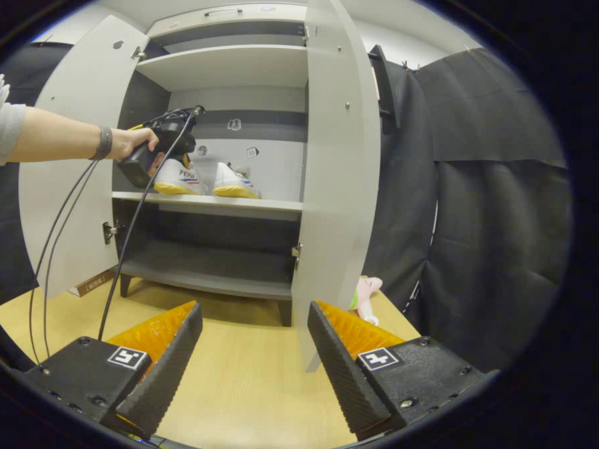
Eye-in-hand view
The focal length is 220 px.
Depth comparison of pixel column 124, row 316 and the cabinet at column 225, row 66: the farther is the cabinet at column 225, row 66.
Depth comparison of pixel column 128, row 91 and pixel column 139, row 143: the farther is pixel column 128, row 91.
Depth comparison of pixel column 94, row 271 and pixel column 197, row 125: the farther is pixel column 197, row 125.
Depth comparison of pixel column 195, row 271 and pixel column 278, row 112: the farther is pixel column 278, row 112.
